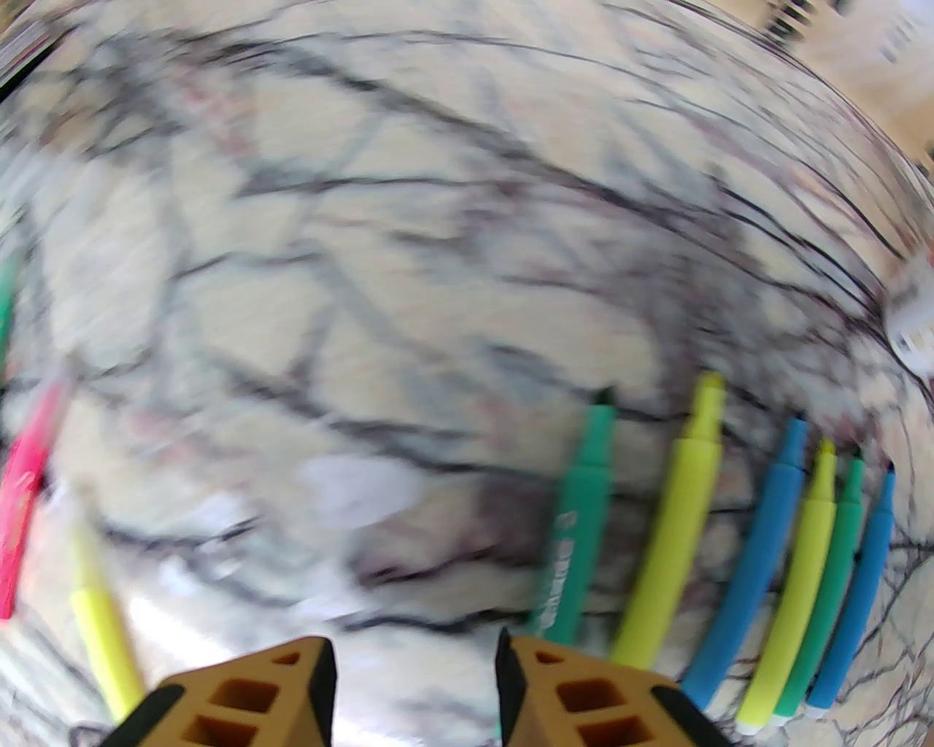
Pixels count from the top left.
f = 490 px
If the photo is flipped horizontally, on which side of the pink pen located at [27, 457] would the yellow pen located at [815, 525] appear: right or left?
left
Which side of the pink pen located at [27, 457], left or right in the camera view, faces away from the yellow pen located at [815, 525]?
left
